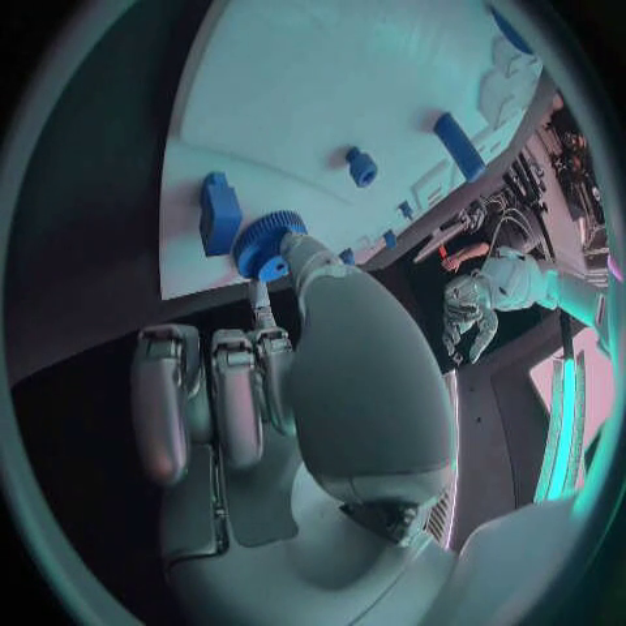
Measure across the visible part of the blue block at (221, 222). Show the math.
Physical span ≈ 3.1 cm
Edge pixels: (221, 172), (221, 254)
Span in the image = 254 - 172 = 82 px
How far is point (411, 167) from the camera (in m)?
0.122
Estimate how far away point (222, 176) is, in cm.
6.5
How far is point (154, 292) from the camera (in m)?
0.109
